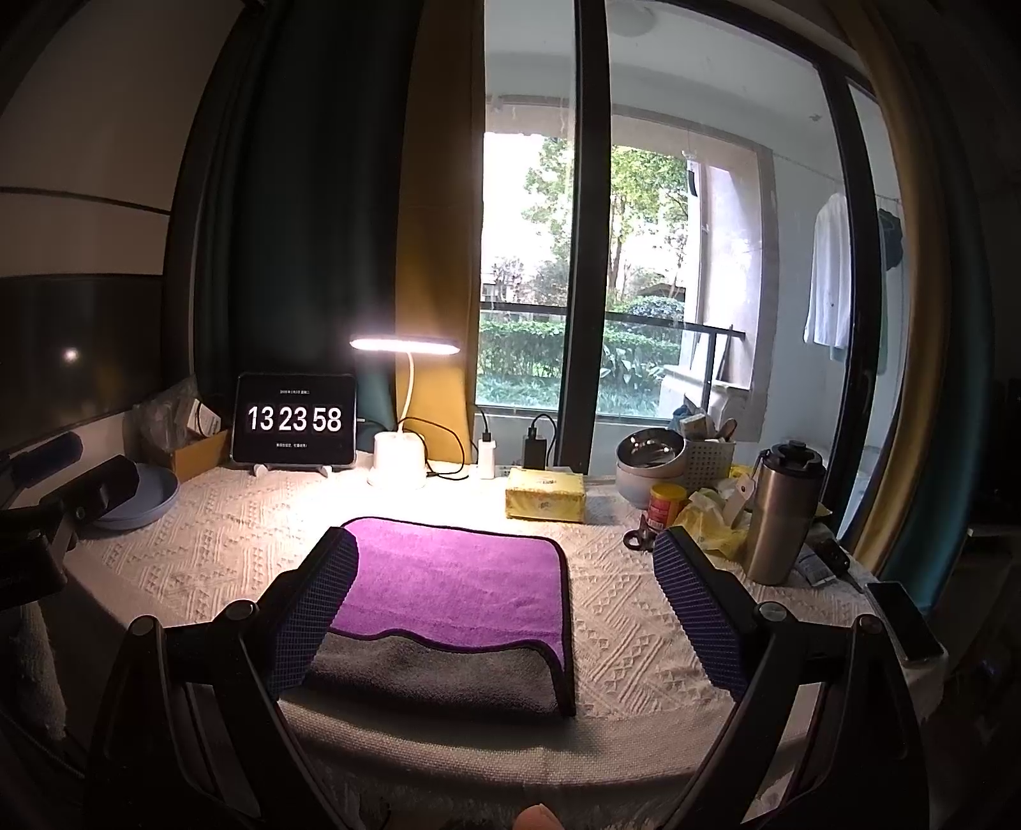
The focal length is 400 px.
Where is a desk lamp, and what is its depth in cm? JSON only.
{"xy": [399, 453], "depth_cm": 67.8}
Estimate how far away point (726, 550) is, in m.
0.442
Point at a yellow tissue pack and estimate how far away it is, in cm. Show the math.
Position in the image: (536, 494)
Opposite edges: (505, 492), (584, 498)
Size in pixels = sqrt((584 - 505)**2 + (498 - 492)**2) = 79 px
Real size ~ 11.6 cm
Distance = focal length * real size / size in pixels = 400 * 11.6 / 79 = 58.7 cm
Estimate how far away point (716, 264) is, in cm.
219.6
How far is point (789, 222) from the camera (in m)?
1.731
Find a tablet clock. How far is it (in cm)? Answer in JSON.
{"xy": [288, 419], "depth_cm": 66.1}
